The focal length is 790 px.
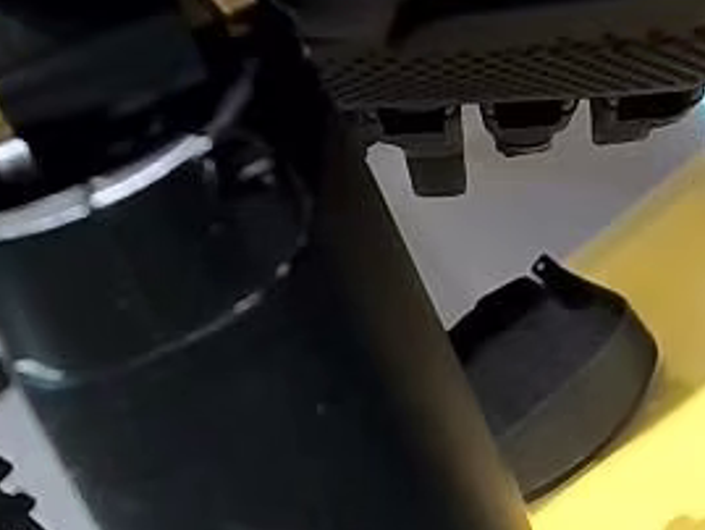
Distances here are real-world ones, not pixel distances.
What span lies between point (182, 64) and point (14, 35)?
0.45 inches

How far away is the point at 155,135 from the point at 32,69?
0.010m

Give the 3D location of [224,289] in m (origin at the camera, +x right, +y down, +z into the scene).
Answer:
(-0.009, 0.002, 0.056)

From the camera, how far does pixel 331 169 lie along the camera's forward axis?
0.198 feet

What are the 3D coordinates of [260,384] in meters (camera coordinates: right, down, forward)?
(-0.007, 0.009, 0.058)

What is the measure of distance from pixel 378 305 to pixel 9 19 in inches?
1.26

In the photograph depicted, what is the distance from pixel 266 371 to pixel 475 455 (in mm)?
22

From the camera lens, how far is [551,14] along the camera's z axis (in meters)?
0.059

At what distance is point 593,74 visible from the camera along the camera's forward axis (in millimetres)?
77

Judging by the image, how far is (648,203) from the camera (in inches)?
25.57

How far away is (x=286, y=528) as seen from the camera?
0.062m

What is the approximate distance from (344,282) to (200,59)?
0.061 feet

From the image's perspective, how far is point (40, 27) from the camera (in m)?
0.058

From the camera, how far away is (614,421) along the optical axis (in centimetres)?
36.9

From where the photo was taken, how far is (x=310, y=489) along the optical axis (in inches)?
2.41

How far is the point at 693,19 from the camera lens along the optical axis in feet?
0.203

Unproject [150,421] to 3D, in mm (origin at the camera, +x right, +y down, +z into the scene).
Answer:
(-15, 11, 59)
